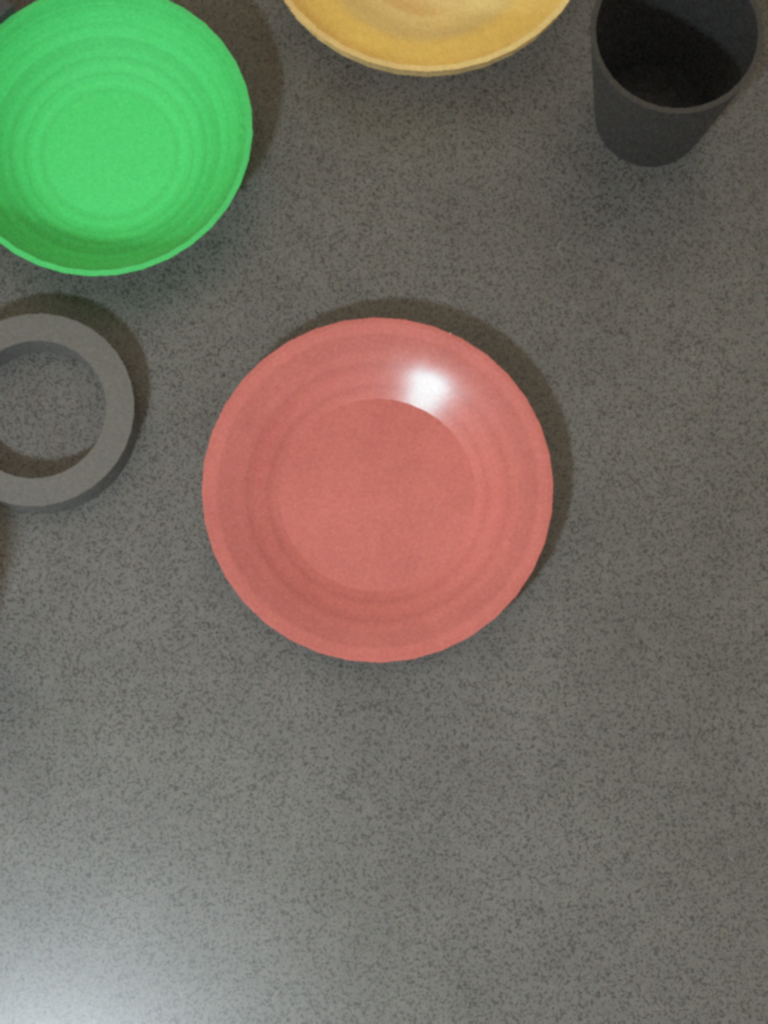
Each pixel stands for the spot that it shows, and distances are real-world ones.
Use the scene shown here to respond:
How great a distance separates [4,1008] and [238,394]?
34.5 centimetres

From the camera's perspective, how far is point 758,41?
1045mm

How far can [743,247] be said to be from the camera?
1144mm

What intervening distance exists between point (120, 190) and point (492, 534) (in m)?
0.284

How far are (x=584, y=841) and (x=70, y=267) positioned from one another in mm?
410

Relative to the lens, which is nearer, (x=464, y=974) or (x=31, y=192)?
(x=464, y=974)

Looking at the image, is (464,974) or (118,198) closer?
(464,974)

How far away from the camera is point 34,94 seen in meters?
1.152

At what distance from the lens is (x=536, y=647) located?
1104 millimetres

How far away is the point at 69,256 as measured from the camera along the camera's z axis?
1120 mm

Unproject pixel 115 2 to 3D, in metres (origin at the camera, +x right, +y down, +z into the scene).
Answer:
(-0.148, -0.281, 1.134)

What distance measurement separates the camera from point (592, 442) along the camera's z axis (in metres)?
1.124

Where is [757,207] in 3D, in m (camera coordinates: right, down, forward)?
(0.208, -0.170, 1.148)

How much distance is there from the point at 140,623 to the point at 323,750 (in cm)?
12.0

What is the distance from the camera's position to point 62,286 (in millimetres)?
1142

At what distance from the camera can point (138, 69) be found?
1.156 metres
